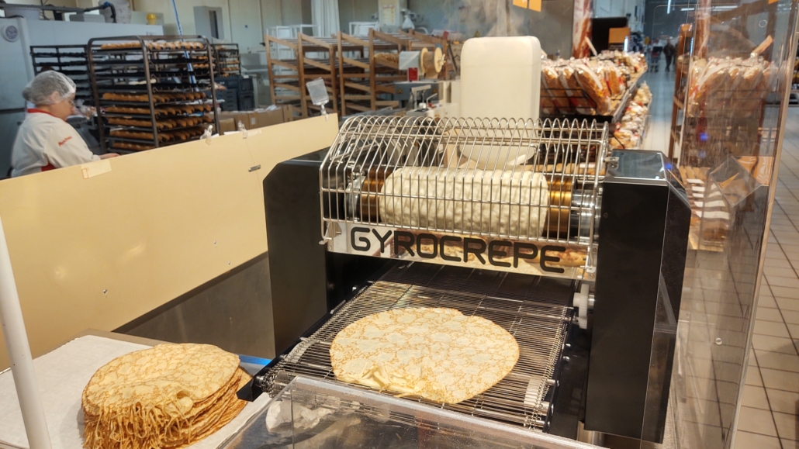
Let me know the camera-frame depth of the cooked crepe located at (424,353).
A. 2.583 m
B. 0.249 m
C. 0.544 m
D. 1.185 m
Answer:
D
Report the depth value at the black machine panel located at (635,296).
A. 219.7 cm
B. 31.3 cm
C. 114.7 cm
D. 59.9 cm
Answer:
C
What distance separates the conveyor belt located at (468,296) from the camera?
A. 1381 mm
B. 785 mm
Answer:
A
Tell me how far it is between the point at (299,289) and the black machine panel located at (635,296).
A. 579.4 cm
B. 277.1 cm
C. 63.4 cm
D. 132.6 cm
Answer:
C
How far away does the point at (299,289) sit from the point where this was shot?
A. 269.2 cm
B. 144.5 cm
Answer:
B
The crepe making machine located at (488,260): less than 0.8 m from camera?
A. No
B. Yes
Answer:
A
